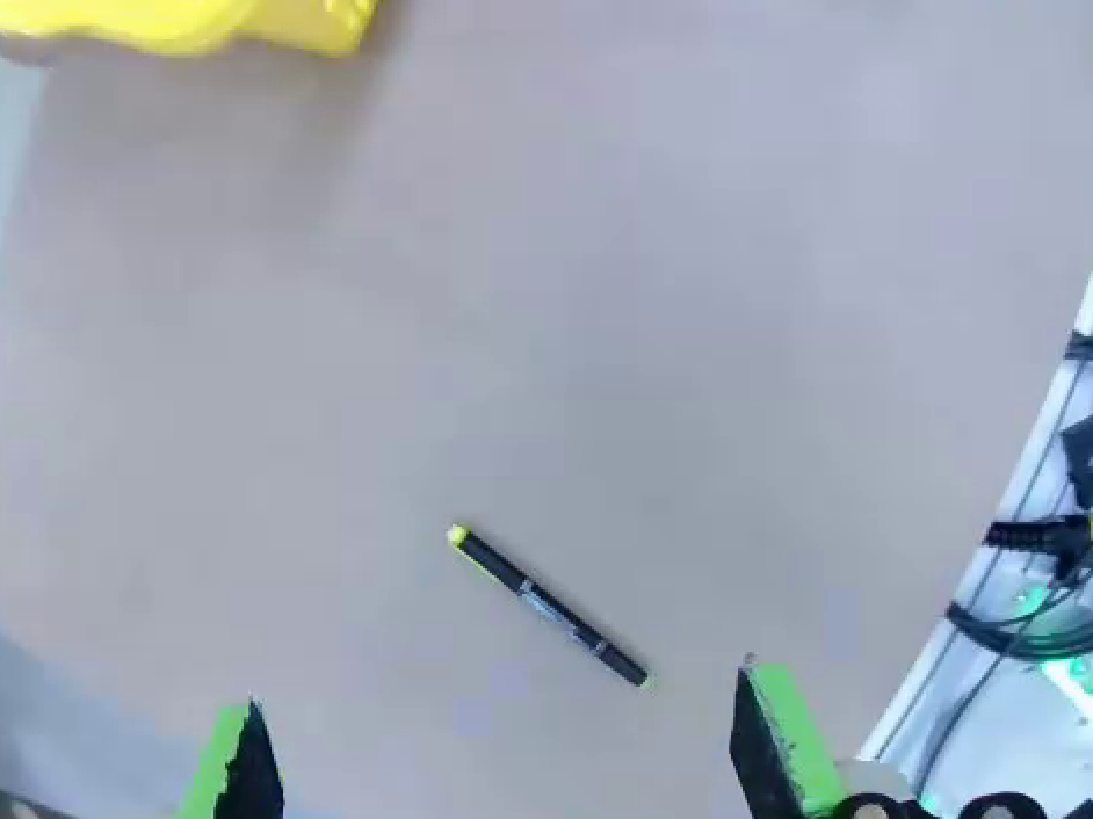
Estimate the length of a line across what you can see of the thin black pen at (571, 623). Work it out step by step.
Real size ≈ 13.4 cm
Edge pixels: (451, 529), (646, 683)
Apparent size = √((646 - 451)² + (683 - 529)²) = 248 px
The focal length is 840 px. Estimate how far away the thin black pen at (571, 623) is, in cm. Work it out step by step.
Distance = focal length · real size / apparent size = 840 · 13.4 / 248 = 45.4 cm
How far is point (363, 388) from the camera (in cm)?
43.8
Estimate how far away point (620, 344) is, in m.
0.405
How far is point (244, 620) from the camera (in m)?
0.481
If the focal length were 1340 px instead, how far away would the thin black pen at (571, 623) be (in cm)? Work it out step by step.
Distance = focal length · real size / apparent size = 1340 · 13.4 / 248 = 72.4 cm
